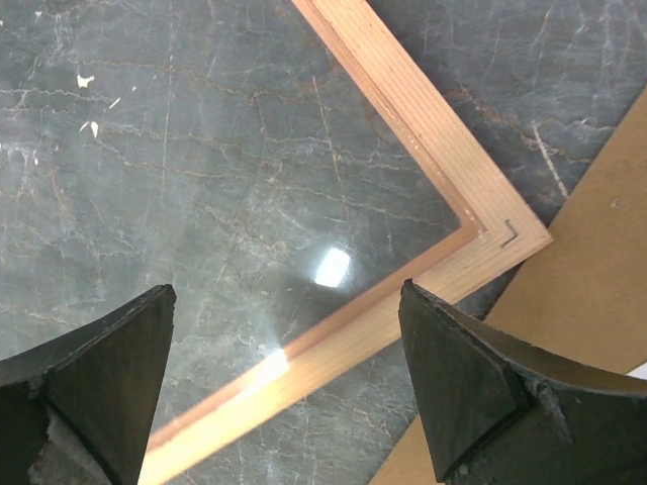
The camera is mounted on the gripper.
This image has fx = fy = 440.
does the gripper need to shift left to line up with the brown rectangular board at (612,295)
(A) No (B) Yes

(A) No

